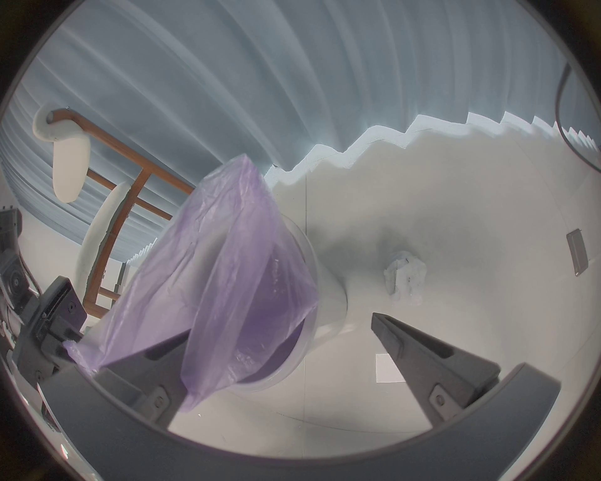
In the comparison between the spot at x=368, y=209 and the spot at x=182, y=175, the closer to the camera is the spot at x=368, y=209.
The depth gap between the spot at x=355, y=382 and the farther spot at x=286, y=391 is 4.9 centimetres.
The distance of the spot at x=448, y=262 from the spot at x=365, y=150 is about 42.6 centimetres.
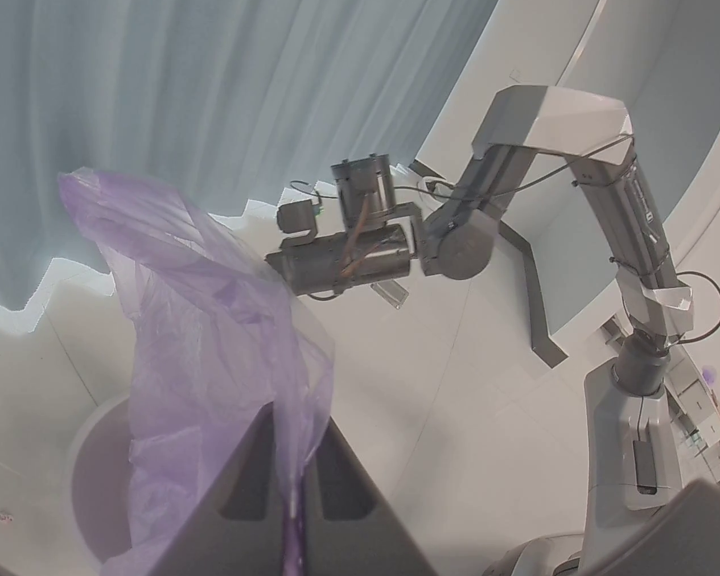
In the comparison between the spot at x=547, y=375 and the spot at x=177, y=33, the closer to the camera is the spot at x=177, y=33.
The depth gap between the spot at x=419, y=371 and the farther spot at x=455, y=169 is 126.5 centimetres.
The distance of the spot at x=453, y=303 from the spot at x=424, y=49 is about 104.9 centimetres.
